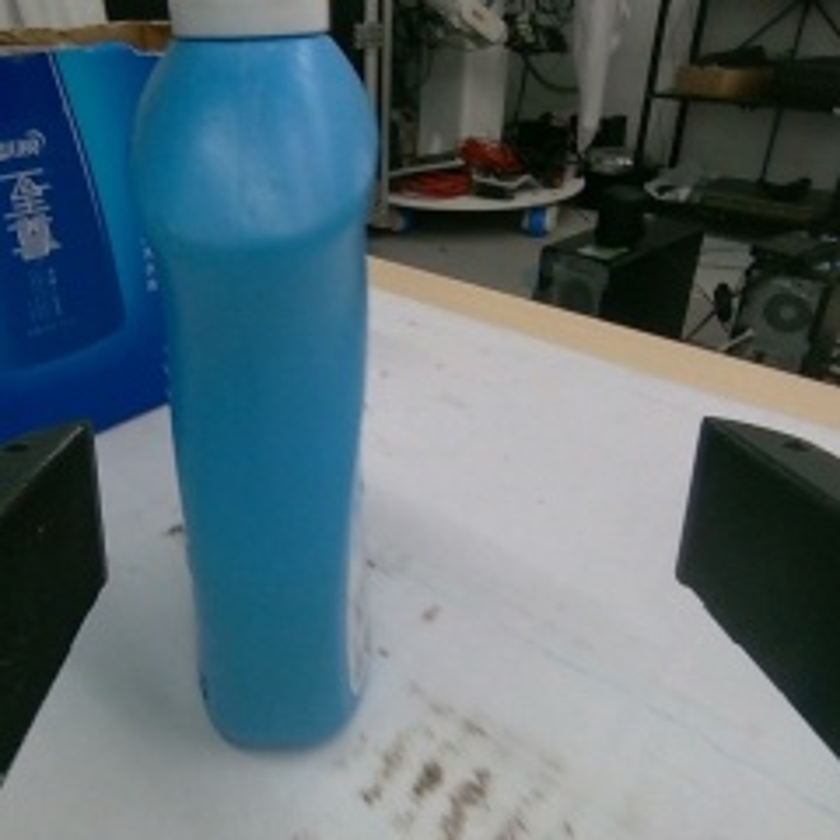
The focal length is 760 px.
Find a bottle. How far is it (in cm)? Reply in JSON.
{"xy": [257, 138], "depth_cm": 13.3}
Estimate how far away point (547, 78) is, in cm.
307.2
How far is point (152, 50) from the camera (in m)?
0.304
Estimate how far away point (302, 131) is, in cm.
13.5
